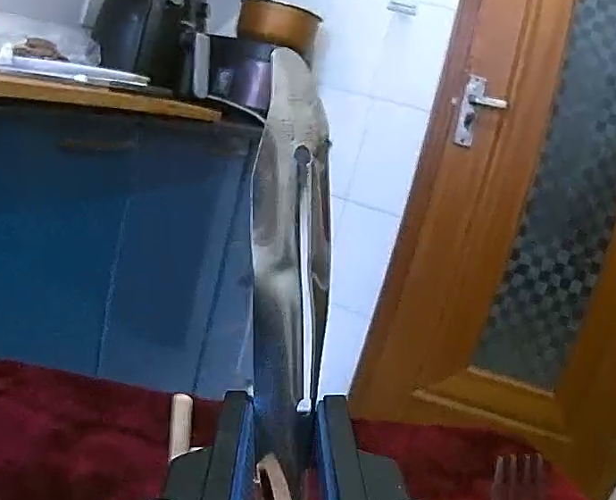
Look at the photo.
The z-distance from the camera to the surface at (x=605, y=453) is 52 inches.
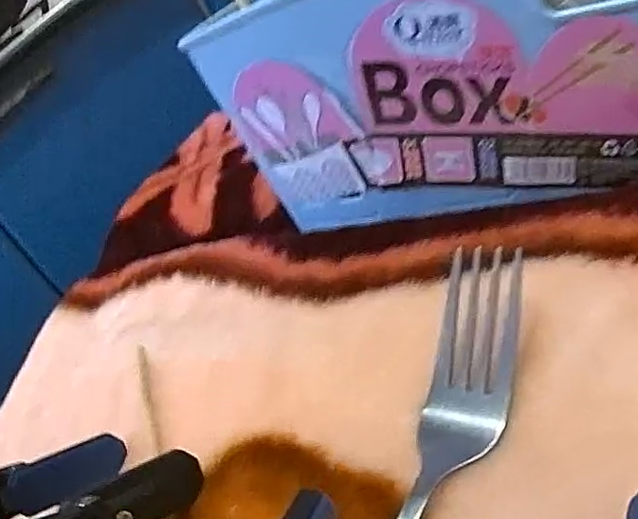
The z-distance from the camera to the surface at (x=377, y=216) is 10 inches.
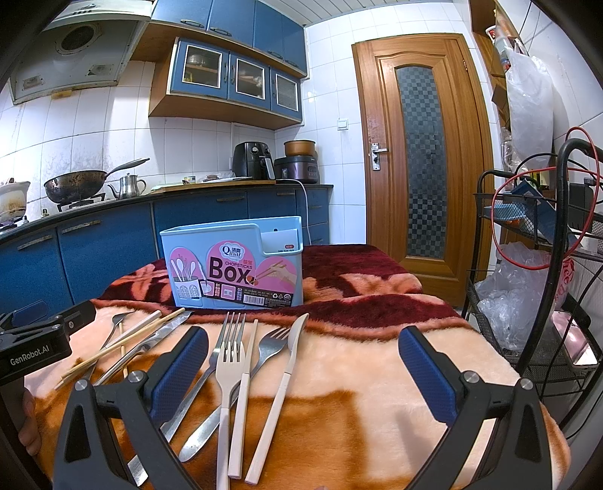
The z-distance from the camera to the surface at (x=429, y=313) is 9 inches.
